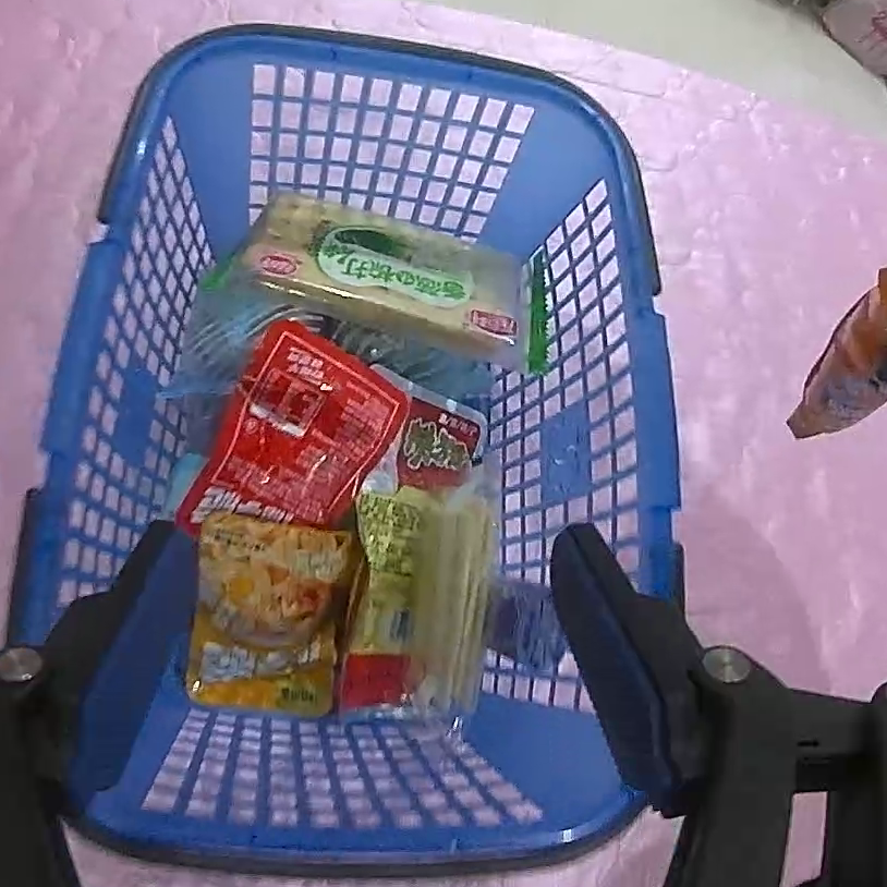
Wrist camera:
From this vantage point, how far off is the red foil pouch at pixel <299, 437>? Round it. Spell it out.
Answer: twenty-four centimetres
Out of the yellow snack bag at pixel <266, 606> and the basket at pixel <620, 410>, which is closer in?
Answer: the basket
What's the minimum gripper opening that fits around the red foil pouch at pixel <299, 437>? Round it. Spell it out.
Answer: six centimetres
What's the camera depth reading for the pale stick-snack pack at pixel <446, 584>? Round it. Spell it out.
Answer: twenty-three centimetres
